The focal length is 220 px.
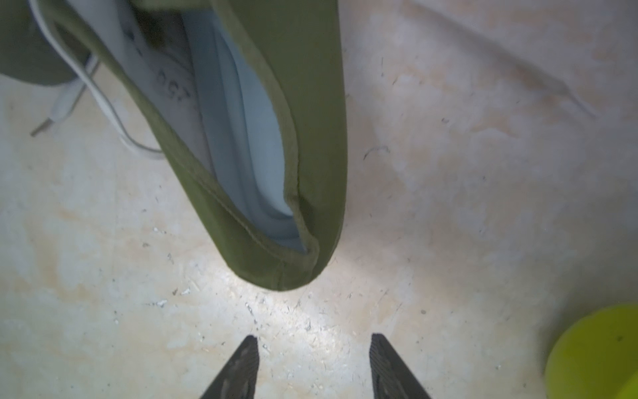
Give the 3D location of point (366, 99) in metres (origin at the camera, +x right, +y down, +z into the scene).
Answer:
(0.032, -0.065, 0.139)

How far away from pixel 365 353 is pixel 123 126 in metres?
0.225

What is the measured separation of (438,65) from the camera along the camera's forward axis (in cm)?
13.3

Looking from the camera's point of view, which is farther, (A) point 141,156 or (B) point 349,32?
(A) point 141,156

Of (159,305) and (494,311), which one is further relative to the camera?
(159,305)

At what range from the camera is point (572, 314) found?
14.1 centimetres

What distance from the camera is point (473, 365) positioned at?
150 millimetres

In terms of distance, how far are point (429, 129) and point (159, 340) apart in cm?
23.9

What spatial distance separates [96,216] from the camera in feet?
0.545

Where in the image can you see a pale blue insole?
(248, 138)

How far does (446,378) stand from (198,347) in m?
0.180

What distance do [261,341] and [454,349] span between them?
13.4 cm

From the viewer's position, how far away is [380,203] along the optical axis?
145mm

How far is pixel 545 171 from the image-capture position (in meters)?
0.134

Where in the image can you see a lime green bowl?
[597,356]

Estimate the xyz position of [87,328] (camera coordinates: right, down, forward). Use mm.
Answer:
(-182, 87, 177)

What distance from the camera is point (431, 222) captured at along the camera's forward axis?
14.3 cm

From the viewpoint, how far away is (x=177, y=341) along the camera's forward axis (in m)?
0.171
